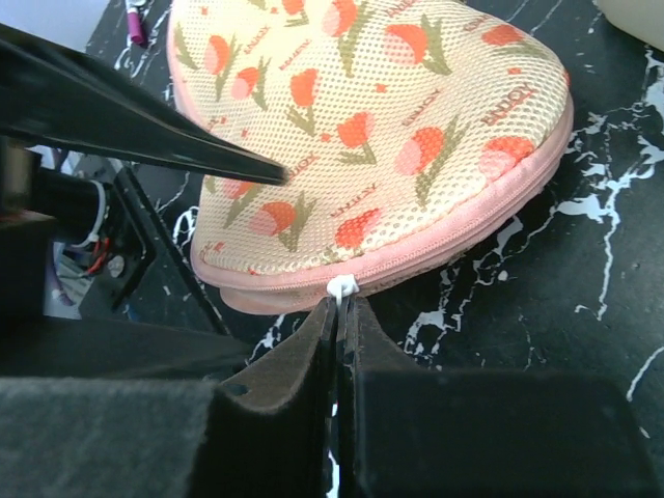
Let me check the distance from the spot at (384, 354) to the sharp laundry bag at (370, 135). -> 117 mm
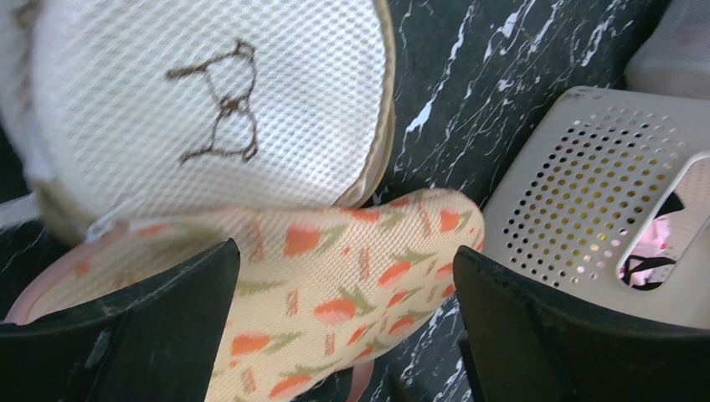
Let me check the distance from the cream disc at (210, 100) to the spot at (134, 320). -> 102 mm
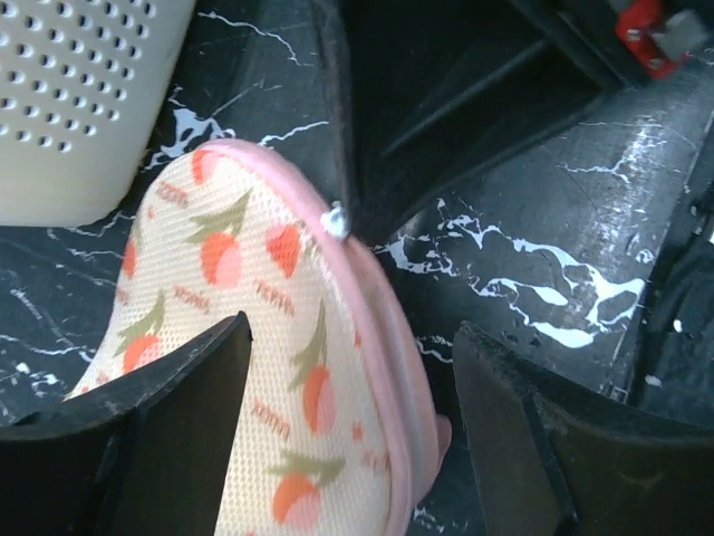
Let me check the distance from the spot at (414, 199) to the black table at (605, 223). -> 123 mm
